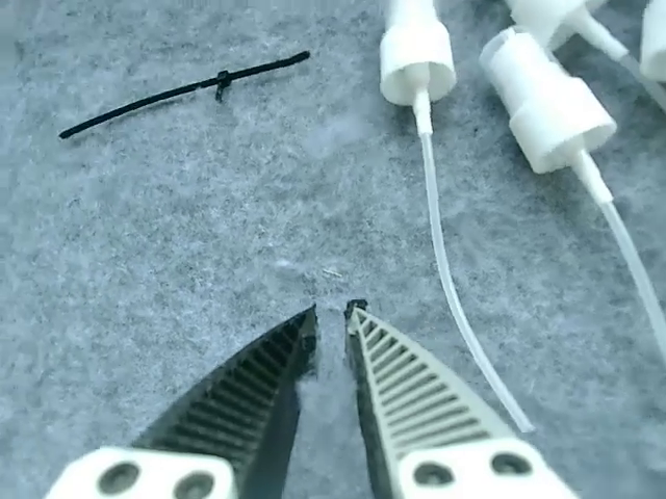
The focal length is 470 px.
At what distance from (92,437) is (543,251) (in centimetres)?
16.4

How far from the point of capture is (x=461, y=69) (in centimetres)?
15.5

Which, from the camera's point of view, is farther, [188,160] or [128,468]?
[188,160]

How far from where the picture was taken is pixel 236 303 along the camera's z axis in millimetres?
161

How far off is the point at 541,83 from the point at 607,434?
9.5 cm

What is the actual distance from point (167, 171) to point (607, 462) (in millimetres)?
170

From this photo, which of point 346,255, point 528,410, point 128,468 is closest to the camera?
point 128,468

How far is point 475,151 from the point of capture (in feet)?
0.486

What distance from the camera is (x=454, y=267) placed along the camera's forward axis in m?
0.143

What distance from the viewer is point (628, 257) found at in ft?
0.409

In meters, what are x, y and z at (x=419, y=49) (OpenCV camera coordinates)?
(0.025, -0.058, 0.137)

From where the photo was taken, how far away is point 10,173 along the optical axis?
20.4 centimetres

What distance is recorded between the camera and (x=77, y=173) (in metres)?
0.193

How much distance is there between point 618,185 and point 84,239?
18.6 centimetres

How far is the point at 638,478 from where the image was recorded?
0.392 ft

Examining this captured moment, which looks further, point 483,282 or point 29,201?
point 29,201

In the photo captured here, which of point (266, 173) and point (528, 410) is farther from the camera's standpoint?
point (266, 173)

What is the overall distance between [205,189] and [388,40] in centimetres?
8.2

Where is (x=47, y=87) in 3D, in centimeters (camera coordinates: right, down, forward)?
(-12.6, -7.1, 20.7)

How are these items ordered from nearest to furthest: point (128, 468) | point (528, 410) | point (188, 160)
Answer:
1. point (128, 468)
2. point (528, 410)
3. point (188, 160)

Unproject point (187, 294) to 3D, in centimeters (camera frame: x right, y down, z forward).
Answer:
(-5.2, 1.6, 16.7)

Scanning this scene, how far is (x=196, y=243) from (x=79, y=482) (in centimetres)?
10.7

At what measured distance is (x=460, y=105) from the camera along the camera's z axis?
0.500ft
